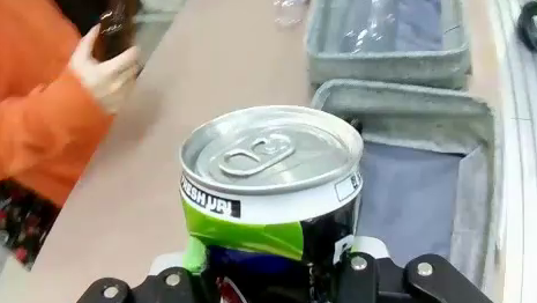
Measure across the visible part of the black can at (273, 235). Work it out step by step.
Real size ≈ 4.4 cm
Edge pixels: (191, 235), (352, 235)
Size in the image = 352 - 191 = 161 px
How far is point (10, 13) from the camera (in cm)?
58.4
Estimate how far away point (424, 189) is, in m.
0.468
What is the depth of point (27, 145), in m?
0.501
